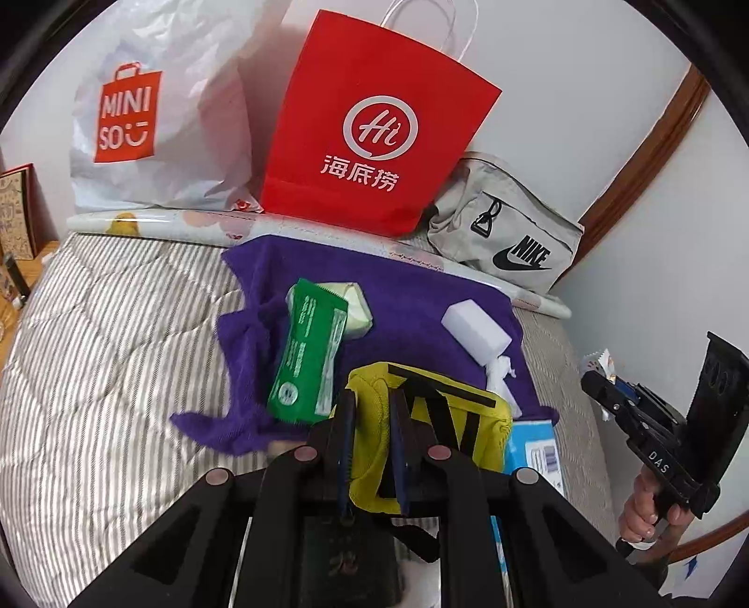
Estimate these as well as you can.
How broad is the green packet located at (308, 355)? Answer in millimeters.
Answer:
It measures about 44 millimeters.
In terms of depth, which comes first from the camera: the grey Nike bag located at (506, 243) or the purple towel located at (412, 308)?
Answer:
Looks like the purple towel.
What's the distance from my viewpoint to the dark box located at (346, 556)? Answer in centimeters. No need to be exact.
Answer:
Depth: 13 centimeters.
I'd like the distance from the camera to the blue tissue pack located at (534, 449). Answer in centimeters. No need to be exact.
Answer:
It's 24 centimeters away.
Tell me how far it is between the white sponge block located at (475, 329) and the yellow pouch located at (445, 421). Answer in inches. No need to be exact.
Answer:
Just about 9 inches.
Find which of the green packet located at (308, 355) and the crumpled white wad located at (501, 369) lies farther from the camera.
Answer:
My answer is the crumpled white wad.
